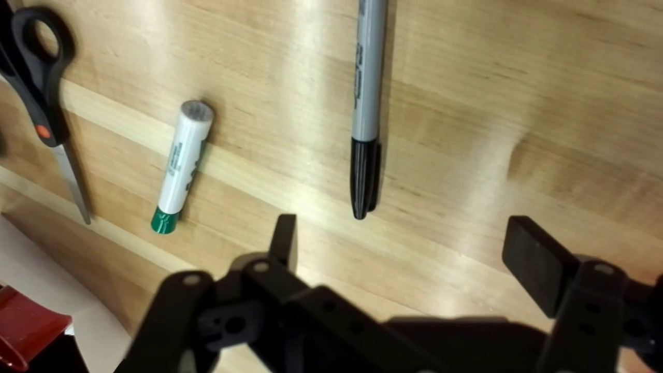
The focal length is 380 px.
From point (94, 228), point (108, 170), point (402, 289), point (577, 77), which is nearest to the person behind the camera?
point (577, 77)

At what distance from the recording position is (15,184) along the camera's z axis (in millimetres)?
371

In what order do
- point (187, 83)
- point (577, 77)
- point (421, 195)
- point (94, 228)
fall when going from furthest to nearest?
point (94, 228)
point (187, 83)
point (421, 195)
point (577, 77)

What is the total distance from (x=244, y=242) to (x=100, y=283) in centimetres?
24.4

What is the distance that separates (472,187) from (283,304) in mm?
125

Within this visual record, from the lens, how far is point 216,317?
0.11 metres

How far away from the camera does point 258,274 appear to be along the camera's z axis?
0.11 meters

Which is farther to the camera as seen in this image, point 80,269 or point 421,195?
point 80,269

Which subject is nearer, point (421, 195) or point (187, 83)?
point (421, 195)

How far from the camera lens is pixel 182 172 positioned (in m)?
0.24

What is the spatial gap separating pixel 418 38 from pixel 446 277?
0.13m

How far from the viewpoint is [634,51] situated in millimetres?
133

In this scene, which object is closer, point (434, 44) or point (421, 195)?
point (434, 44)

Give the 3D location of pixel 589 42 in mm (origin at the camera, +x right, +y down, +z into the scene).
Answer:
(93, -52, 137)

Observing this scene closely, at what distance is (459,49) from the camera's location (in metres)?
0.15

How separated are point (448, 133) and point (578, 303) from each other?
99 mm

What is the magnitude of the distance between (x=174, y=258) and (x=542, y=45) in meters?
0.31

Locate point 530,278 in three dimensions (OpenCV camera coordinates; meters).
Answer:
(0.074, 0.034, 0.141)

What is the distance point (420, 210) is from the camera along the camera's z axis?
203mm

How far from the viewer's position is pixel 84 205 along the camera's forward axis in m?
0.33

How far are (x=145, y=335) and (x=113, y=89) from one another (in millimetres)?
211

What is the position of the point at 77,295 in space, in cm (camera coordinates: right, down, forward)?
(-25.0, 10.7, 37.3)

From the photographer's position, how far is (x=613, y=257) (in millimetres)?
176
